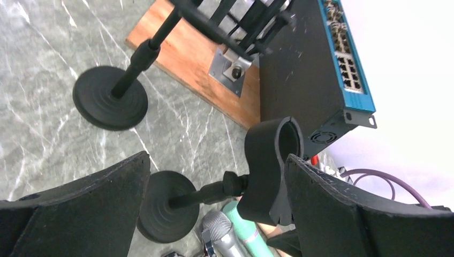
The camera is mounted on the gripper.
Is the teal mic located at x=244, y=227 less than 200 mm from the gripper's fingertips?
no
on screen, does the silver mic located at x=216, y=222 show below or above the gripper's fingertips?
below
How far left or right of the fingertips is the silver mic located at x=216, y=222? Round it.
1 cm left
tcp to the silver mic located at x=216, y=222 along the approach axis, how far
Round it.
approximately 4 cm
